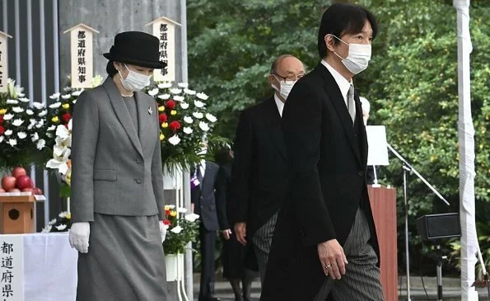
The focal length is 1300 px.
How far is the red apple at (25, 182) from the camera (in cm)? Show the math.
Edge pixels: (15, 183), (33, 183)
Physical size ≈ 13.4 cm
Size in the image = 33 − 15 = 18 px
Distance = focal length × physical size ÷ size in the image = 1300 × 13.4 ÷ 18 = 967.8 cm
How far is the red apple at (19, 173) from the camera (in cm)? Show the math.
Edge pixels: (11, 174), (26, 170)
Physical size ≈ 11.3 cm
Size in the image = √((26 − 11)² + (174 − 170)²) = 16 px
Distance = focal length × physical size ÷ size in the image = 1300 × 11.3 ÷ 16 = 918.1 cm
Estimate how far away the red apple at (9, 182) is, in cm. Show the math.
Edge pixels: (8, 175), (8, 191)
Physical size ≈ 11.7 cm
Size in the image = 191 − 175 = 16 px
Distance = focal length × physical size ÷ size in the image = 1300 × 11.7 ÷ 16 = 950.6 cm
